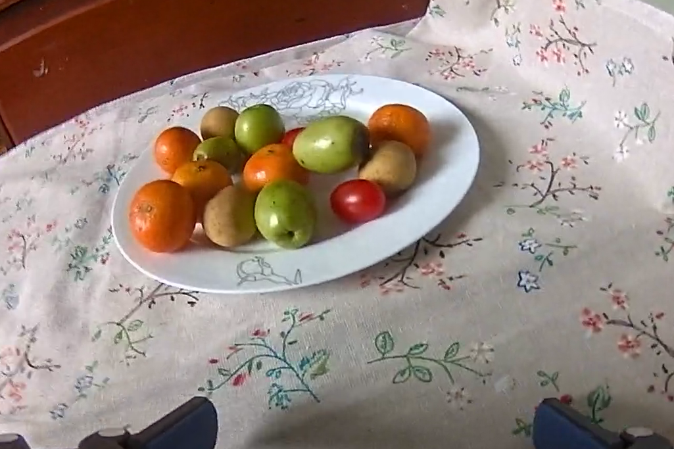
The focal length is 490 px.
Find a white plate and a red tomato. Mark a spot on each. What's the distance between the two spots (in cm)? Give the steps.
White plate: at (254, 268), depth ≈ 20.4 cm
Red tomato: at (356, 200), depth ≈ 21.7 cm
Gap in the image plane ≈ 5.3 cm
Depth gap = 21.7 − 20.4 = 1.3 cm
Straight-line distance = √(gap in the image plane² + depth gap²) = √(5.3² + 1.3²) = 5.5 cm
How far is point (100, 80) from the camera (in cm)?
34.5
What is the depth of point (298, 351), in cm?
18.4
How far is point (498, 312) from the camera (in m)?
0.19
